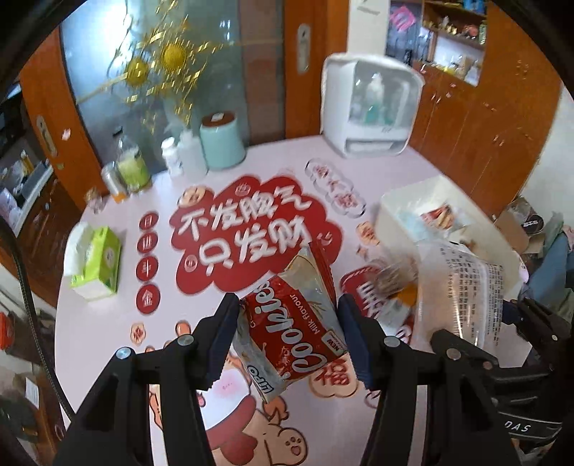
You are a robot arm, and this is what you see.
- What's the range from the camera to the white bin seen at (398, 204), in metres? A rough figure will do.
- about 0.40 metres
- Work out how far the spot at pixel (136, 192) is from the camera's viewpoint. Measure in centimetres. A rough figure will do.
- about 50 centimetres
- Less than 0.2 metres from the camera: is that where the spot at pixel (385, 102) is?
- no
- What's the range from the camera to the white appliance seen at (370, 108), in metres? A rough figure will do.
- about 0.49 metres
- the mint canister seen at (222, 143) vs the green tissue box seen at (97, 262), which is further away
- the mint canister
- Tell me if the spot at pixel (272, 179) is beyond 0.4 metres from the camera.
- yes
